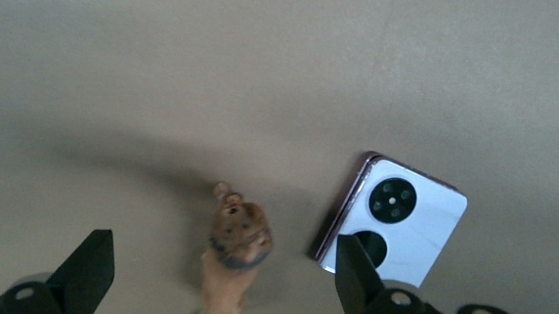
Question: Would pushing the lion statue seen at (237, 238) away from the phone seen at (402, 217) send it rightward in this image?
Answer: no

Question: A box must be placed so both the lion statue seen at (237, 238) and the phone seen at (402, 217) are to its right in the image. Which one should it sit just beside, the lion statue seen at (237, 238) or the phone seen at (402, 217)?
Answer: the lion statue

